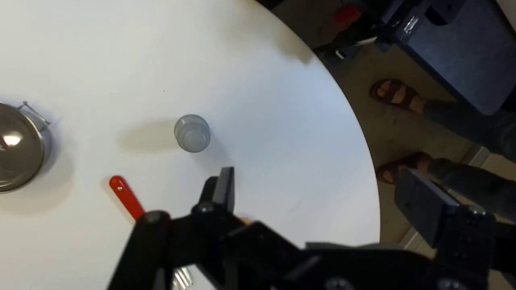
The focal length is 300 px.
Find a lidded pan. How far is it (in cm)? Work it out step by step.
Pixel: (18, 149)
Opposite edges: (25, 101), (25, 184)
Apparent size = 184 - 101 = 83 px
Actual size ≈ 9.6 cm
Depth = focal length × actual size / apparent size = 300 × 9.6 / 83 = 34.7 cm
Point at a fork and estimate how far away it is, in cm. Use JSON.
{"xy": [127, 197], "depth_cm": 38.8}
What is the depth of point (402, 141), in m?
1.363
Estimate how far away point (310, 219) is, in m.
0.471
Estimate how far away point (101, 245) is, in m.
0.403
